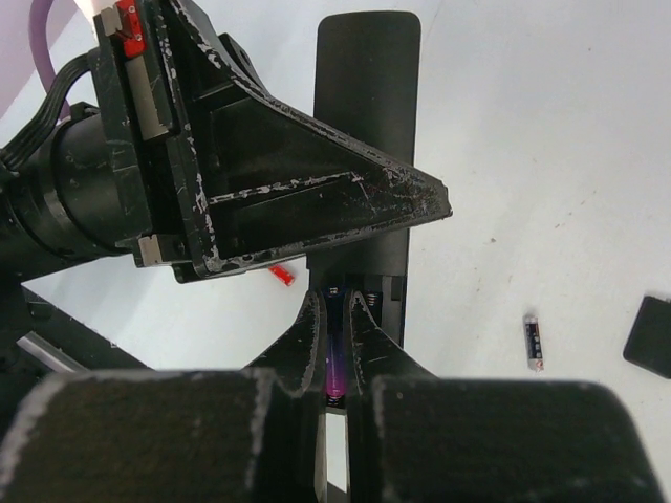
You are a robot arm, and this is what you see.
**Question:** From this vantage point, how far off is the spot at pixel column 560, row 199? [mm] Answer in a sentence.
**Answer:** I'd say 362 mm.

**Question:** Is the spot at pixel column 137, row 217 further away from the camera than the spot at pixel column 461, row 353?
**Answer:** No

**Question:** Compute the depth of the spot at pixel column 528, row 46 in camera coordinates. [mm] Tell me briefly.
**Answer:** Roughly 403 mm from the viewpoint.

**Question:** From where the camera is, is the spot at pixel column 391, row 292 the more distant one compared to the spot at pixel column 553, row 145?
**Answer:** No

**Question:** Distance from the spot at pixel column 391, row 292 to the spot at pixel column 545, row 123? [mm] Tell me briefly.
**Answer:** ~319 mm

**Question:** what is distance of the spot at pixel column 545, row 123 to the camera
[mm] Answer in a sentence.
**Answer:** It's about 381 mm away.

